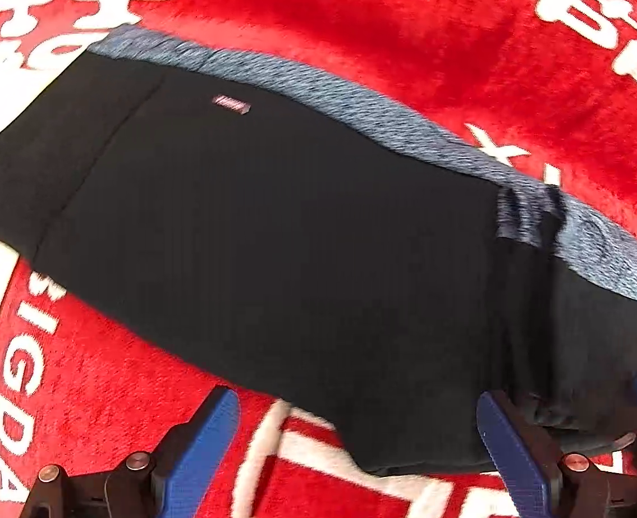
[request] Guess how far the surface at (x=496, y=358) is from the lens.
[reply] About 16.2 cm.
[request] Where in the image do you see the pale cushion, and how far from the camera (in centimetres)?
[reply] No pale cushion visible.
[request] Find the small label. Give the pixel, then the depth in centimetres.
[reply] (x=232, y=103), 19.4 cm
